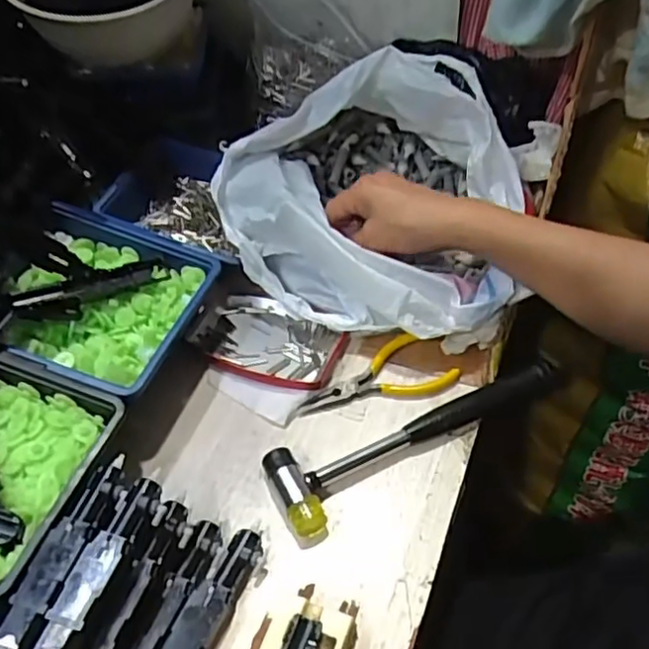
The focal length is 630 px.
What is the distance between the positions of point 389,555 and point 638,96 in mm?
363

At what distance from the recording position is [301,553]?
413 mm

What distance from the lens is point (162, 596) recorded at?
382mm

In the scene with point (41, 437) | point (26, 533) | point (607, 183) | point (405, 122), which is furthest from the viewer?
point (405, 122)

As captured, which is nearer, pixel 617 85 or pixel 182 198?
pixel 617 85

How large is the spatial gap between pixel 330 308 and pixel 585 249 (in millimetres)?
204

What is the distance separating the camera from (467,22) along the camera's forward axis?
57.5 cm

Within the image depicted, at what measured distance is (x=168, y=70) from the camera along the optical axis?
1.929 ft

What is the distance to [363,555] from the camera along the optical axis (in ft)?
1.35

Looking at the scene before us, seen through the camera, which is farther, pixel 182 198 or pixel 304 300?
pixel 182 198

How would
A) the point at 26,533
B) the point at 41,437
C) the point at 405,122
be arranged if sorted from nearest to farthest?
the point at 26,533 < the point at 41,437 < the point at 405,122

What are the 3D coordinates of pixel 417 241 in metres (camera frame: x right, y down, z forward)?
(0.070, -0.060, 0.472)

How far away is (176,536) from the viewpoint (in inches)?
15.55

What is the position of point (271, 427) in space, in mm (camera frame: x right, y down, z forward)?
(-40, 79, 478)

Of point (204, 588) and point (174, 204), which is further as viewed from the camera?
point (174, 204)

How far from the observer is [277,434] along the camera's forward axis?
1.563ft

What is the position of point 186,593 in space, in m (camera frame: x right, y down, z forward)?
(-0.085, 0.166, 0.382)

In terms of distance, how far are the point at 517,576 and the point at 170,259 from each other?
1.273 feet

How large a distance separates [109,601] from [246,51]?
52.9 cm

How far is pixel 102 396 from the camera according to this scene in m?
0.44

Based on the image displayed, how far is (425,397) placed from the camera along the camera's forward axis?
488 millimetres

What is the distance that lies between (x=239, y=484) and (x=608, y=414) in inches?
16.10

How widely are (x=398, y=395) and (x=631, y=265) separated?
0.19 meters
